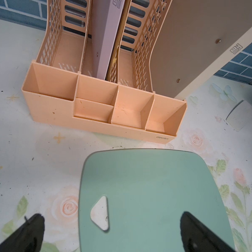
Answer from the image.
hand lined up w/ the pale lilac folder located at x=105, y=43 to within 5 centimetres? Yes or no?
no
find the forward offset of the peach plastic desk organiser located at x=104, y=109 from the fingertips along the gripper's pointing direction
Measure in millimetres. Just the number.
226
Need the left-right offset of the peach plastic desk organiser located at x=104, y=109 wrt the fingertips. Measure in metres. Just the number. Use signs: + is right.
-0.016
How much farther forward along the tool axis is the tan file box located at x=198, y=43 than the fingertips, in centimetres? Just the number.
25.9
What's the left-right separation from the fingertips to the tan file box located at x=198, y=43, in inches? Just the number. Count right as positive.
+6.6
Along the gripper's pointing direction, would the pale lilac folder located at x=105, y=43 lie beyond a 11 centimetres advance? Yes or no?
yes
